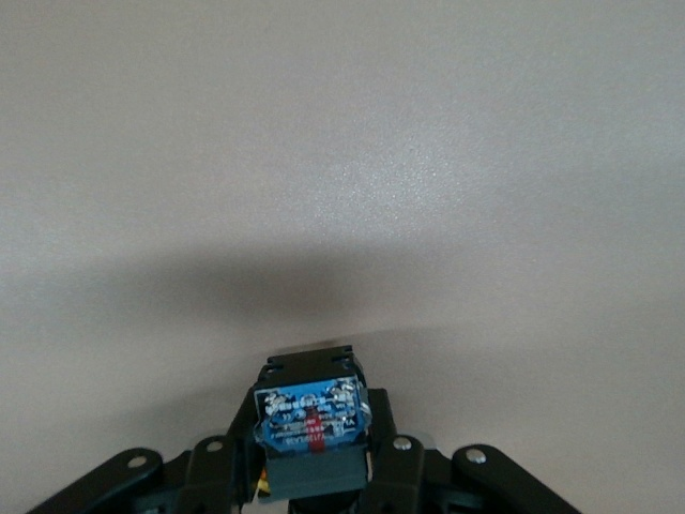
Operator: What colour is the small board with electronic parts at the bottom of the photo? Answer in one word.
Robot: Blue
Operator: Tell me which of the point at x=219, y=75 and the point at x=345, y=423 is more distant from the lens.
Robot: Farther: the point at x=219, y=75
Operator: Can you measure the point at x=219, y=75 to the spot near x=309, y=433?
Robot: They're about 136 millimeters apart.
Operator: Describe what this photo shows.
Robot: A plain, pale grey surface fills most of the view, with a soft shine and some blurry shadows on it. At the bottom edge is part of a black gripper with round metal fasteners and an exposed circuit board in the middle. Nothing else is resting on the surface.
Operator: Do you think the point at x=595, y=139 or the spot near x=309, y=433 is closer to the camera?
Robot: It looks like the spot near x=309, y=433 is nearer.
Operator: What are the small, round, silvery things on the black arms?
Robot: Screw or pin heads
